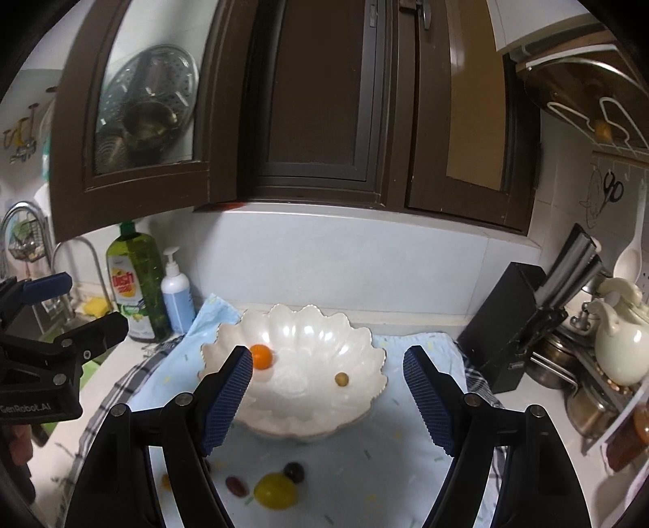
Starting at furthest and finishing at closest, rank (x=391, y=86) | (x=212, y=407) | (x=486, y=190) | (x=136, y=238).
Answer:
(x=486, y=190) → (x=391, y=86) → (x=136, y=238) → (x=212, y=407)

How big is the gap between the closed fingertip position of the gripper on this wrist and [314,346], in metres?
0.339

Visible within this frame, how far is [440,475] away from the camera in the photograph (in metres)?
0.228

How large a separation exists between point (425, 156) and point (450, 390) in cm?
47.8

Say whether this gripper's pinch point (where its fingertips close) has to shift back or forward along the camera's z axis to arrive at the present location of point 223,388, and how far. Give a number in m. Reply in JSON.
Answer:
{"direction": "back", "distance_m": 0.049}

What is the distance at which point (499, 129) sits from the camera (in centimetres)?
40.1

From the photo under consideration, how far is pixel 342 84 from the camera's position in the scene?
442 mm

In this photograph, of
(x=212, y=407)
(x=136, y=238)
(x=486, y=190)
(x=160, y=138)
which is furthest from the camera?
(x=486, y=190)

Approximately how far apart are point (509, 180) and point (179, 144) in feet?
2.308

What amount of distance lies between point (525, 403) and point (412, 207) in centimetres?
46.3

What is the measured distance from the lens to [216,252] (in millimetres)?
450

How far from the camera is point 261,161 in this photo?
1.699 feet

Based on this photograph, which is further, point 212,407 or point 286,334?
point 286,334

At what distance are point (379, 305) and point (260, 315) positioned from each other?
0.237 meters

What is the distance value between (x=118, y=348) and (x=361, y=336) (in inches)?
20.11

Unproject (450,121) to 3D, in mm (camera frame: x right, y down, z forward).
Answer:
(255, -328, 398)

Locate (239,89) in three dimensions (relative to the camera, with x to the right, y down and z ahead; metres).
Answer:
(-0.157, -0.337, 0.329)

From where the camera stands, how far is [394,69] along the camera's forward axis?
0.363m

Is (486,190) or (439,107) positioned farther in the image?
(486,190)

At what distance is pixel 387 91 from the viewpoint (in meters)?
0.411

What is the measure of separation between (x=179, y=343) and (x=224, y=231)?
23.8 centimetres

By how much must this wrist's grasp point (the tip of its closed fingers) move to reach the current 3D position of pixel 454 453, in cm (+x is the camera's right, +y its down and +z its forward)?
(3.7, 1.6, -7.5)

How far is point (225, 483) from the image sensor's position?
20.8 cm

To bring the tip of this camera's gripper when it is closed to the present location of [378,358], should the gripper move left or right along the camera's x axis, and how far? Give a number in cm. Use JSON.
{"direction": "right", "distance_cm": 7.8}

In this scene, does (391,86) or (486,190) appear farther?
(486,190)

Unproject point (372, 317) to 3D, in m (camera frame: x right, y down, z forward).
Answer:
(0.092, 0.077, 0.503)

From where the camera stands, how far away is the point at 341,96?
17.93 inches
